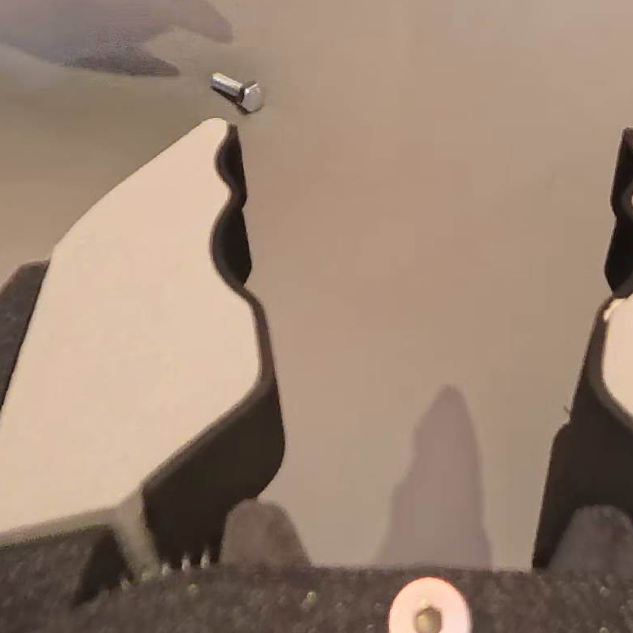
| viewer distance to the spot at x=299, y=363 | 9.7 inches. |
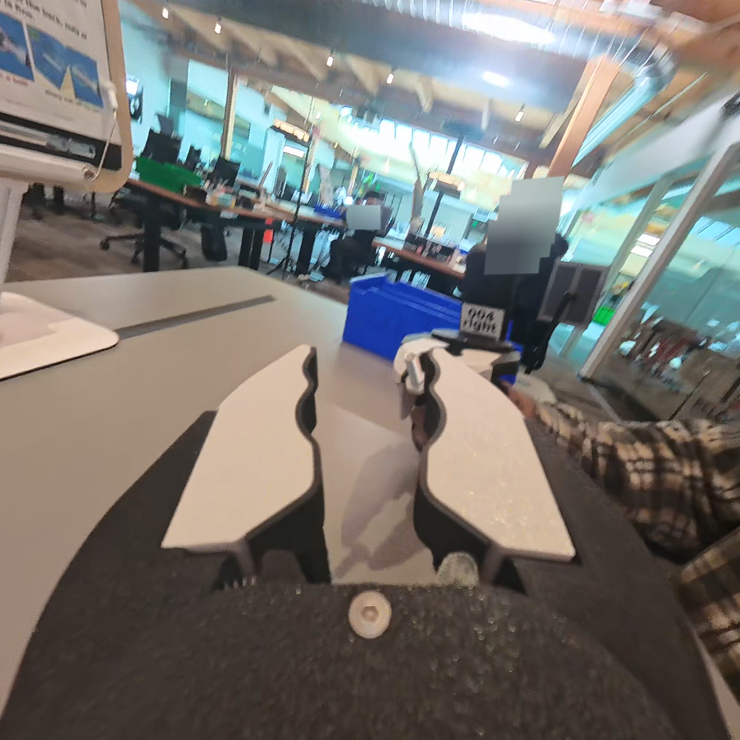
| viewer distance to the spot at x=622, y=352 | 143.9 inches. |
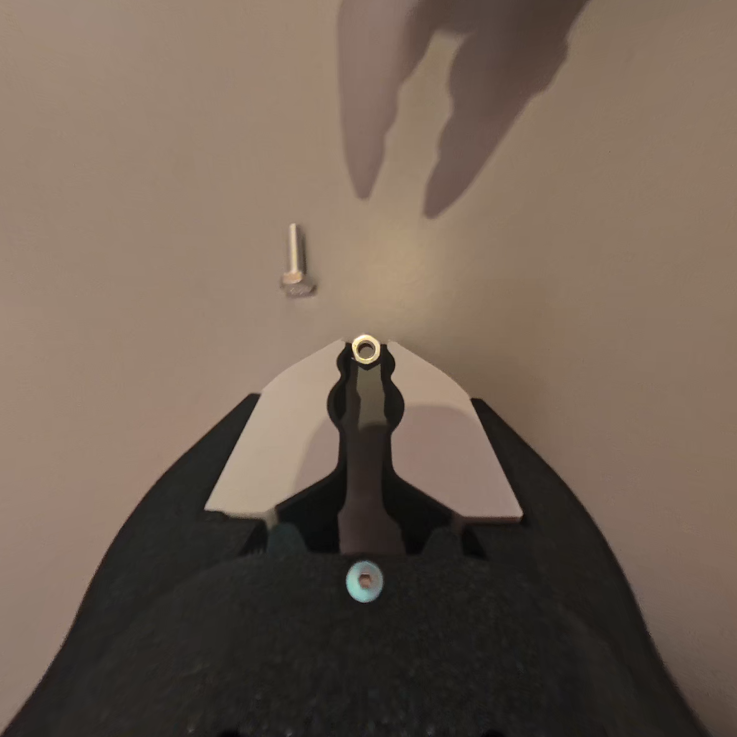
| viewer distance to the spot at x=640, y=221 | 5.4 inches. |
